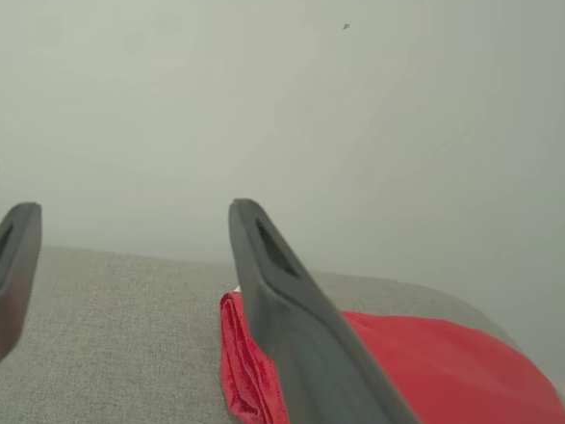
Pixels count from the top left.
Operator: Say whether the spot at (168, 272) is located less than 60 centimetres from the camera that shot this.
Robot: yes
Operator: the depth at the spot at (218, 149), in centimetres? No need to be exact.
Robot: 54 centimetres
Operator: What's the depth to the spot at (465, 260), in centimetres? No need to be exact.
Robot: 65 centimetres
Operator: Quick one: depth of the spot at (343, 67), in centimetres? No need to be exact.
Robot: 52 centimetres
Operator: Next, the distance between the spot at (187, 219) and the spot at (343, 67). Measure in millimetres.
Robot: 239 millimetres
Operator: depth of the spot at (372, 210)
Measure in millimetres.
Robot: 598 millimetres
